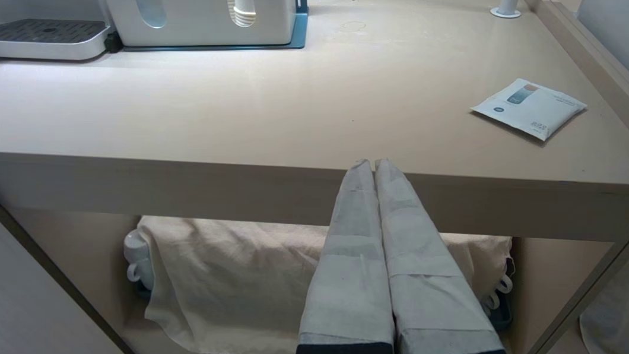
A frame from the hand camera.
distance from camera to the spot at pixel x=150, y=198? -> Estimated at 19.0 inches.
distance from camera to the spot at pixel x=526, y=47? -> Estimated at 24.4 inches.
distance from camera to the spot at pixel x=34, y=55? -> Estimated at 24.9 inches.
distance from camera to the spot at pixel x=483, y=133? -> Estimated at 17.6 inches.
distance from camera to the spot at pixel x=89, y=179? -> Estimated at 18.6 inches.
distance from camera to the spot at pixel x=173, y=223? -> Estimated at 30.6 inches.
